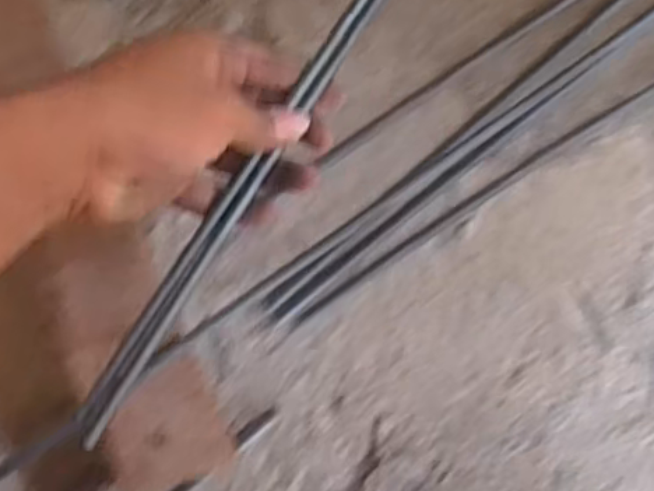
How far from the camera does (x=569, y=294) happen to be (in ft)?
1.632

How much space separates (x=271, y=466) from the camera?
1.618 ft

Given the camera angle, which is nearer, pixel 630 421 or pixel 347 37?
pixel 347 37

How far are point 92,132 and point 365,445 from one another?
25.9 centimetres

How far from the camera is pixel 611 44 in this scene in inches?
19.74

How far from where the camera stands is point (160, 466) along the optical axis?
0.455m

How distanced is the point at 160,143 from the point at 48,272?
141 millimetres

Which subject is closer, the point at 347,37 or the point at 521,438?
the point at 347,37

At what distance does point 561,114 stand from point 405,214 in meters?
0.119

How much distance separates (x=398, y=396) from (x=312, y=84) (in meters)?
0.197

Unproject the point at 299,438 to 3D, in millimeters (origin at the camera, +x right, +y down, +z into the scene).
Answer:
(-15, 116, 495)

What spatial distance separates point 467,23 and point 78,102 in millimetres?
261

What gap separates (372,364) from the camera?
1.623ft

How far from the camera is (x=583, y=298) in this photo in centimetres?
49.7

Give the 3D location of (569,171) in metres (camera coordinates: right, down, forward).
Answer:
(0.155, -0.047, 0.501)

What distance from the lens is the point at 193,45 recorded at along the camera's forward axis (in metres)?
0.376

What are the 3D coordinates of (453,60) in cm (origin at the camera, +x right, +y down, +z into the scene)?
(8.0, -11.5, 50.0)

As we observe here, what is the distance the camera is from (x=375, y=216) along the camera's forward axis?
497 mm

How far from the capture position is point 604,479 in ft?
1.616

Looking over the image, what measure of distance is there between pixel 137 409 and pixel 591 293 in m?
0.277
